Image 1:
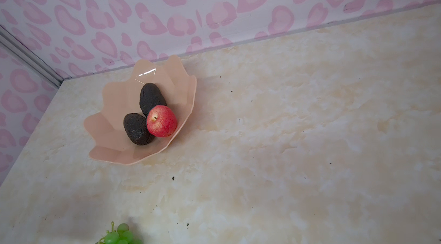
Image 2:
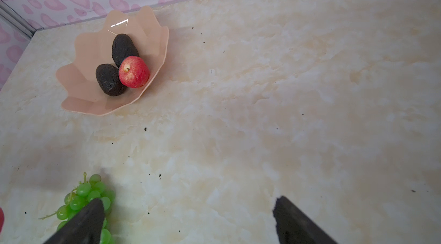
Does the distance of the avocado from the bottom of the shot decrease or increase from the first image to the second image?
Increase.

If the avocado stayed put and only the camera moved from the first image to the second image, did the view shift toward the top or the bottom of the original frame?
The bottom.

